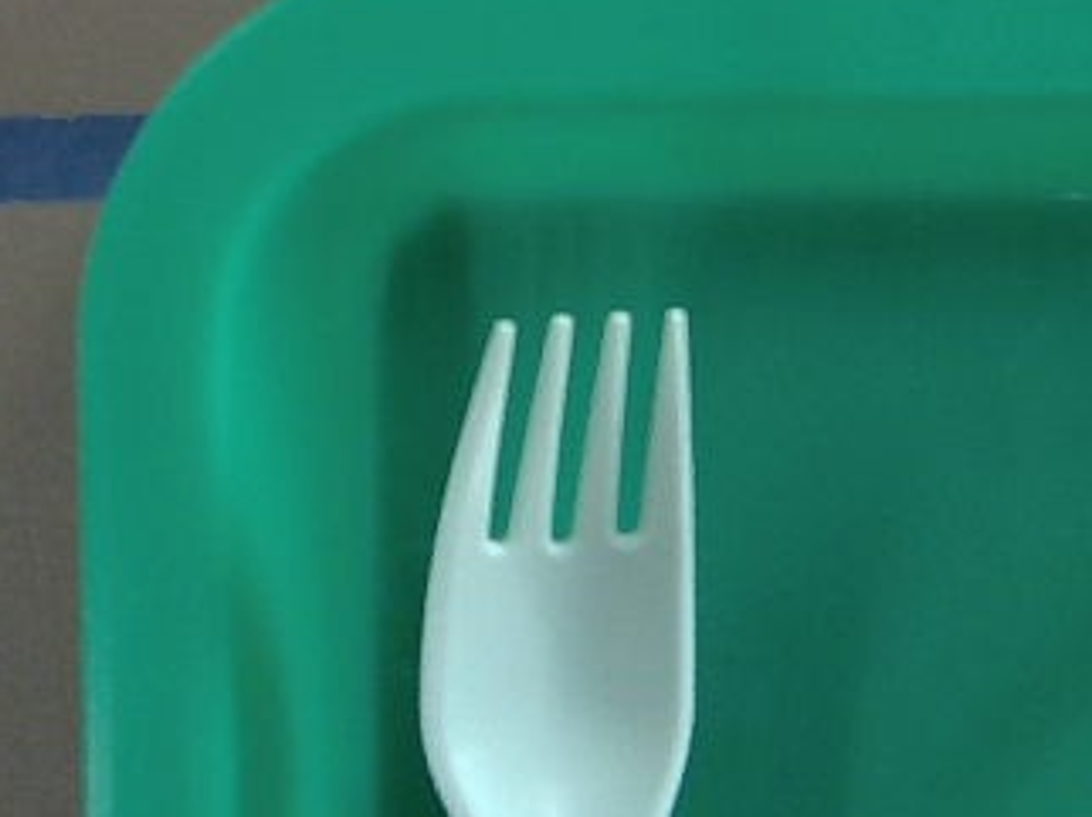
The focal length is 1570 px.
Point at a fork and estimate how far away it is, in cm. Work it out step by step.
Location: (557, 683)
Edge pixels: (425, 649), (693, 649)
Span in the image = 693 − 425 = 268 px
Physical span ≈ 2.6 cm
Distance from the camera = focal length × physical span / span in the image = 1570 × 2.6 / 268 = 15.2 cm
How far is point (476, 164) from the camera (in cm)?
16.3
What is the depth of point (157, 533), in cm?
14.6
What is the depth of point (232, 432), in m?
0.148
